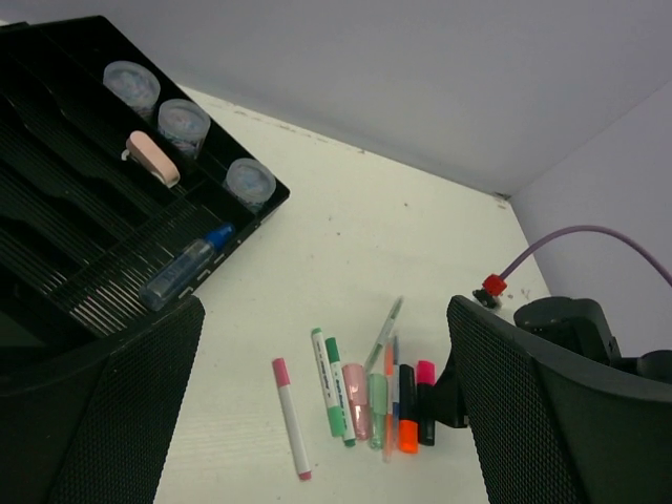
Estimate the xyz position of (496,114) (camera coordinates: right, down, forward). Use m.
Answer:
(0.294, -0.268, 0.778)

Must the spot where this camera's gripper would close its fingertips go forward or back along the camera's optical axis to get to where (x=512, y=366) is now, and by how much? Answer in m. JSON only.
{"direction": "back", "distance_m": 0.052}

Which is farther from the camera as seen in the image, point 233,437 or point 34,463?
point 233,437

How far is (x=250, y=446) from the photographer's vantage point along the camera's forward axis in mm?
390

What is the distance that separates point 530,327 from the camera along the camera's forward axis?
1.155 feet

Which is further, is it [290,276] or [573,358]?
[290,276]

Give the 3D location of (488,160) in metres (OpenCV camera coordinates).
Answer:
(0.321, -0.208, 0.894)

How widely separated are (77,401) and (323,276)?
0.470 meters

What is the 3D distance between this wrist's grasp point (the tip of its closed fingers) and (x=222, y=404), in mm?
295

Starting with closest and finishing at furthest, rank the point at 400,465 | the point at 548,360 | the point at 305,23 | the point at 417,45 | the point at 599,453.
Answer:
the point at 599,453
the point at 548,360
the point at 400,465
the point at 305,23
the point at 417,45

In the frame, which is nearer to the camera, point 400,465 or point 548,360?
point 548,360

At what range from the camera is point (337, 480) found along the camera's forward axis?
1.371 feet

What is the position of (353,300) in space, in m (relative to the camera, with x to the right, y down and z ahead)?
(0.015, 0.062, 0.555)

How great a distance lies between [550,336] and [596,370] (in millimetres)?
296

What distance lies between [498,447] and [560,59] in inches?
30.06

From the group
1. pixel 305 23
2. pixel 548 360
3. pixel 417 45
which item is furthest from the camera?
pixel 417 45

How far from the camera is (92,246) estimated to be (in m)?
0.398

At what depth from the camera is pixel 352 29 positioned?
0.583 meters

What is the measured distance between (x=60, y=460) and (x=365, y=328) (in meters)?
0.480

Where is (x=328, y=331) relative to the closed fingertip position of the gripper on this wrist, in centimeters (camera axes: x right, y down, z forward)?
(-1.0, 7.0, 35.9)

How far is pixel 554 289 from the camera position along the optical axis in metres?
0.900

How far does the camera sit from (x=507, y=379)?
0.099 meters

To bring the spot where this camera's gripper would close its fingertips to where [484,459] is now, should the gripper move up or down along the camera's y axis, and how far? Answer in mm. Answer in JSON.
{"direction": "down", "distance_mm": 34}

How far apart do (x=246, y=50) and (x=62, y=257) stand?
0.387m

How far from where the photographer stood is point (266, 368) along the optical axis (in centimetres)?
43.8

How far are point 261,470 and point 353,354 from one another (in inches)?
6.85

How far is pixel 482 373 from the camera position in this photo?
116 millimetres
